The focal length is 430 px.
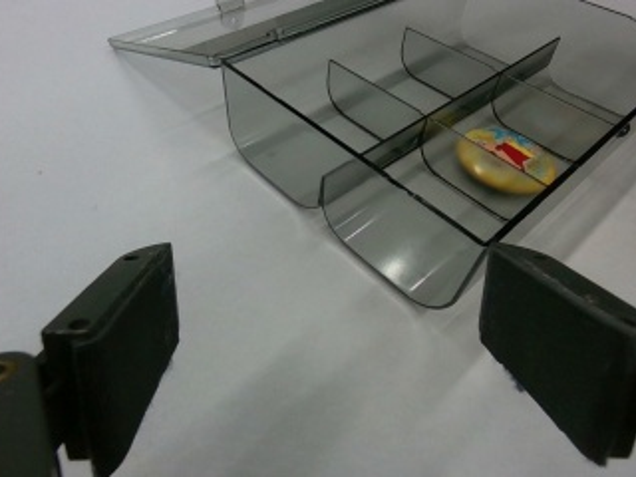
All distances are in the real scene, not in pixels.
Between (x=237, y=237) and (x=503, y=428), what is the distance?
0.367 feet

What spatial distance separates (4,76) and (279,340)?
22.6 centimetres

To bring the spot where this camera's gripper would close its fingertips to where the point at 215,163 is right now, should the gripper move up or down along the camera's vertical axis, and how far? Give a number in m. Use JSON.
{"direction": "up", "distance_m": 0.042}

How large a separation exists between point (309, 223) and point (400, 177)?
50 mm

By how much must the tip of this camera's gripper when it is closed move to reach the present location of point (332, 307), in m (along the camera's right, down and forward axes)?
(0.001, 0.017, 0.040)

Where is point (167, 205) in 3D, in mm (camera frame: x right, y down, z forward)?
(-63, -14, 179)

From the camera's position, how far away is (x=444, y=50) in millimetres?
234

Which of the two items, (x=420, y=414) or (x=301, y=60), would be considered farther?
(x=301, y=60)

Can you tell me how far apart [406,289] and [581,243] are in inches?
3.22

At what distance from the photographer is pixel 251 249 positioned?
0.551ft

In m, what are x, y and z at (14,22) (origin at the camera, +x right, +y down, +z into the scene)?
(-0.201, -0.143, 0.275)

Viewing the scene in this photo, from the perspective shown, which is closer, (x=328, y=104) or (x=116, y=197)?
(x=116, y=197)

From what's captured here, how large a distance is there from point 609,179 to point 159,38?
26.8 cm

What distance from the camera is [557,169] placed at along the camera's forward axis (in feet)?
0.681

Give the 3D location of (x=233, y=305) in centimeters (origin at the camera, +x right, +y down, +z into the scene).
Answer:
(-3.0, 2.4, 15.1)

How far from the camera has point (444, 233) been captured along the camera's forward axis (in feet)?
0.409

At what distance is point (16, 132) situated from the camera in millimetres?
204

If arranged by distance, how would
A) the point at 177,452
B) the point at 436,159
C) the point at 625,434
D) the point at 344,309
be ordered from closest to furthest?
the point at 625,434, the point at 177,452, the point at 344,309, the point at 436,159

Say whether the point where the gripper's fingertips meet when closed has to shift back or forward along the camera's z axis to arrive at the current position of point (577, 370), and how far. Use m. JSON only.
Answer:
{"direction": "back", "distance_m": 0.044}

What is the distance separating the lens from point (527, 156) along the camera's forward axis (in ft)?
0.665

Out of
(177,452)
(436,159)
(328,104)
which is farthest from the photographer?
(328,104)

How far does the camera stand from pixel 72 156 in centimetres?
19.6

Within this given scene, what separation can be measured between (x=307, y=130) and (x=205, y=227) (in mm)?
59

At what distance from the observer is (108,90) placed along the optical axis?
0.758 ft

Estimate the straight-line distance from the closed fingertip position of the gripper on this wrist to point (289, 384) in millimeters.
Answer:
45

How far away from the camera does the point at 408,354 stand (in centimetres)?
14.5

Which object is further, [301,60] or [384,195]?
[301,60]
